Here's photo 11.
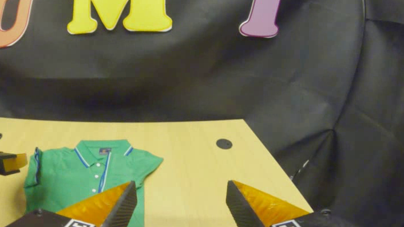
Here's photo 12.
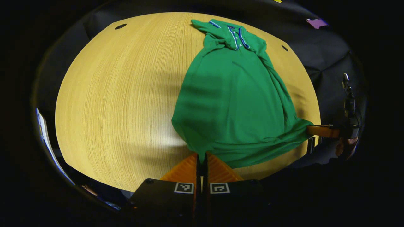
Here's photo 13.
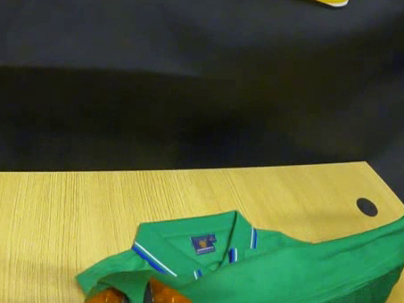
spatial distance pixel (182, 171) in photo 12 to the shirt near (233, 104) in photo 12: 15.3 centimeters
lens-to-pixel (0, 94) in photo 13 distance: 30.3 centimeters
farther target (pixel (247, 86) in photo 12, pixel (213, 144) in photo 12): pixel (247, 86) in photo 12
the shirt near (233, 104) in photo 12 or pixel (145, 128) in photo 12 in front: pixel (145, 128) in photo 12
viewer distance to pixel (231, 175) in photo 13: 50.1 centimeters
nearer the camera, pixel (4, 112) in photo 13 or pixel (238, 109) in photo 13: pixel (4, 112) in photo 13
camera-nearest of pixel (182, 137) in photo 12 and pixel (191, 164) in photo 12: pixel (191, 164) in photo 12
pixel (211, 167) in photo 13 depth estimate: 51.0 centimeters
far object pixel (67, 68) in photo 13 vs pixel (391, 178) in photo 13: pixel (391, 178) in photo 13
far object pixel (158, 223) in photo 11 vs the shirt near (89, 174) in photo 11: the shirt near (89, 174) in photo 11
